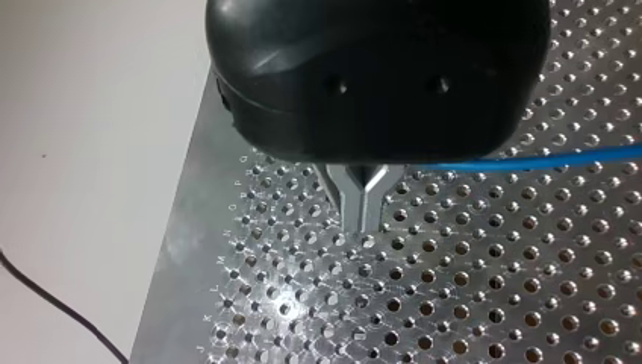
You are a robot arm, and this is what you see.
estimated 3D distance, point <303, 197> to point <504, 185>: 13.7 cm
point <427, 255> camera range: 29.5 cm
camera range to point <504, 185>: 30.3 cm
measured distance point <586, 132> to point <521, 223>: 7.9 cm
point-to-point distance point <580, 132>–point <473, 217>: 9.3 cm
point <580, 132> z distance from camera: 30.8 cm
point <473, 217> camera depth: 29.8 cm
